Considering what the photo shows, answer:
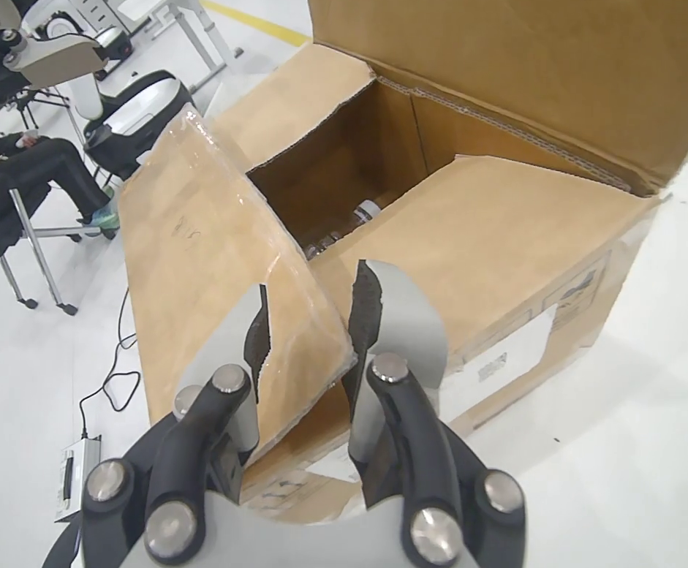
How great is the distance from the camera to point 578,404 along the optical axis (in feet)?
0.81

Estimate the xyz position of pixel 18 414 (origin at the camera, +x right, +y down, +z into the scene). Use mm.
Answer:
(-1502, 603, 1397)

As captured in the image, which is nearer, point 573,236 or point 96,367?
point 573,236

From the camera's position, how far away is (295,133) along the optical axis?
24.6 cm

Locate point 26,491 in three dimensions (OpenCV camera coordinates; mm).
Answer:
(-1260, 826, 1182)

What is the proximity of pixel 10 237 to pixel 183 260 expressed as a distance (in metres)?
1.90

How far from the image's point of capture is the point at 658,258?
0.900ft

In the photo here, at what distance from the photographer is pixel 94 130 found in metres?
1.85

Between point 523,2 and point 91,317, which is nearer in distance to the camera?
point 523,2

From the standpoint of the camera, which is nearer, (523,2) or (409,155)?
(523,2)

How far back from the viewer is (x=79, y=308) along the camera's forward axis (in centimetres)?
161.4

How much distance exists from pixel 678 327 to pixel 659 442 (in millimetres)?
81

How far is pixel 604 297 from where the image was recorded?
0.18 m

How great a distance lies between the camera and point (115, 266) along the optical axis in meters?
1.68

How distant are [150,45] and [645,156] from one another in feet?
14.27

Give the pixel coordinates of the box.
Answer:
(365, 210)

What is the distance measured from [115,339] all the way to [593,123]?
170.1 cm

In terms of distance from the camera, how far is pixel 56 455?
1.22 meters
